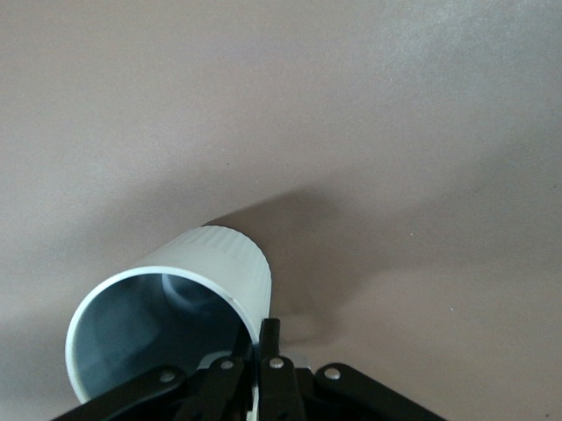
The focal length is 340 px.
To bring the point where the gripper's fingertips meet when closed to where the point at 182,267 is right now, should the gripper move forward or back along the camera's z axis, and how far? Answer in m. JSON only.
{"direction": "back", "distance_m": 0.031}

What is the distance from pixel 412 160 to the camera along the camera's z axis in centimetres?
20.8

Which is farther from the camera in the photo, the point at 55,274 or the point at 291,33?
the point at 55,274

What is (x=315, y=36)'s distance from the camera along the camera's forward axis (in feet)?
0.652

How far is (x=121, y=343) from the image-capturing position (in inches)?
6.50

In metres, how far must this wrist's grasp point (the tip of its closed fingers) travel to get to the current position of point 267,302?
0.024

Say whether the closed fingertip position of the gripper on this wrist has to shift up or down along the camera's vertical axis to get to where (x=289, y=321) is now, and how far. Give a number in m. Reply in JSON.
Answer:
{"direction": "down", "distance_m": 0.021}

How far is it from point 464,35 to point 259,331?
0.189 meters

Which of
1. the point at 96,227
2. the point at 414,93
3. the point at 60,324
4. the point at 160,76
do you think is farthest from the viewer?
the point at 60,324

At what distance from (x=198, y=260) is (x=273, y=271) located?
0.102m

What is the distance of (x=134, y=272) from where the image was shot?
12.9 centimetres

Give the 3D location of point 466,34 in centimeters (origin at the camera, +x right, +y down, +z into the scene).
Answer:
(10.1, -9.8, 18.5)

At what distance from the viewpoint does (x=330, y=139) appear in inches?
8.39

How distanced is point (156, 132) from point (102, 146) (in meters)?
0.043

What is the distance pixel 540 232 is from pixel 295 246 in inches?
5.98

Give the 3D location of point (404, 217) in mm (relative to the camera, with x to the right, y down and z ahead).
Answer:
(78, 4, 218)

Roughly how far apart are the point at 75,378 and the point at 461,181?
223 mm

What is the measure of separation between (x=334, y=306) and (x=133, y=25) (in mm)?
230

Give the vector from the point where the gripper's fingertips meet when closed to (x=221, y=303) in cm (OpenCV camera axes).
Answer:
(-2.9, 0.0, 5.7)

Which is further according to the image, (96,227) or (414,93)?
(96,227)

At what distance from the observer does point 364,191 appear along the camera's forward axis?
0.715ft

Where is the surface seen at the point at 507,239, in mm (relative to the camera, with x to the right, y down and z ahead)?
(140, 18, 210)

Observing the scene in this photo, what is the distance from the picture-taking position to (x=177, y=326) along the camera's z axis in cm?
20.6

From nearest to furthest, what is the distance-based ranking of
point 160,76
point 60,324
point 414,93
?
point 414,93, point 160,76, point 60,324

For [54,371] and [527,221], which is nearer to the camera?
[527,221]

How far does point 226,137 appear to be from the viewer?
223mm

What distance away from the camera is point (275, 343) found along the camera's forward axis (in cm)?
13.5
